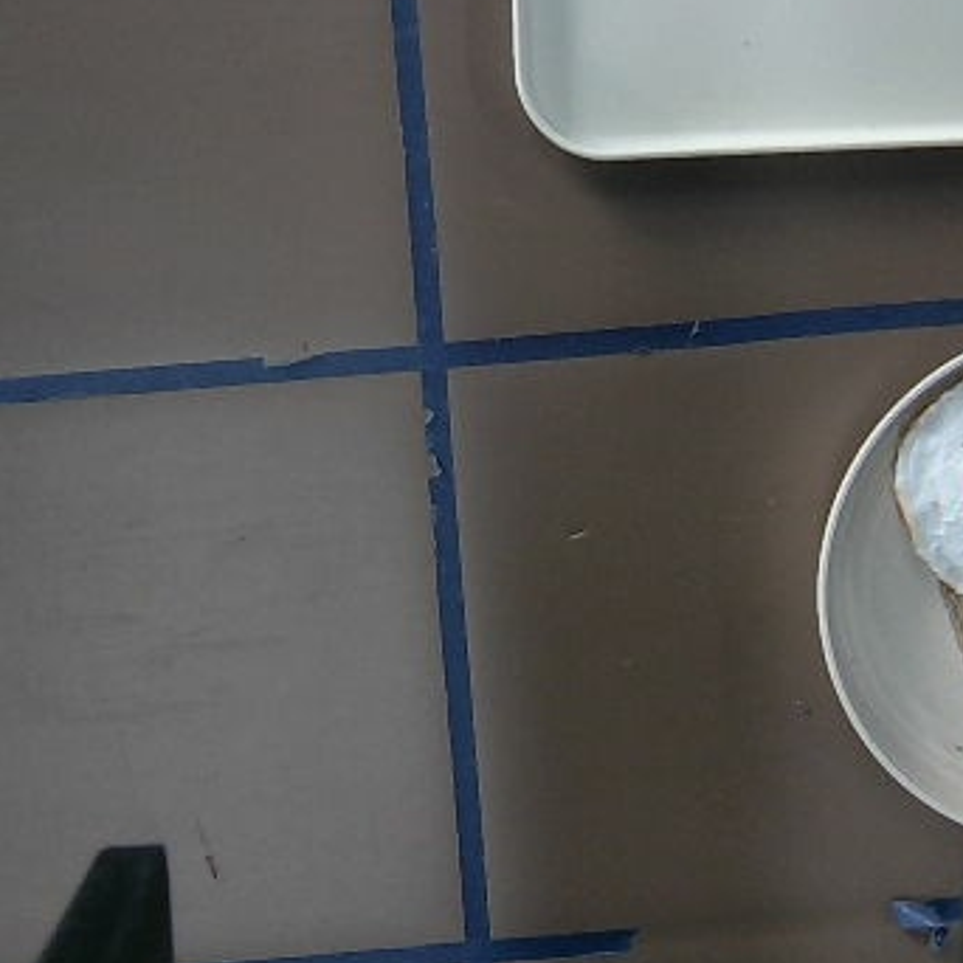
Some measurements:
right shift needed to reach the plate at pixel [902, 680]?
yes
If we only count the gripper's forward direction, how far is the plate at pixel [902, 680] from the fingertips? No need to be exact. Reply in plain English.
For the fingertips to be even with the plate at pixel [902, 680], the arm must advance 332 millimeters.
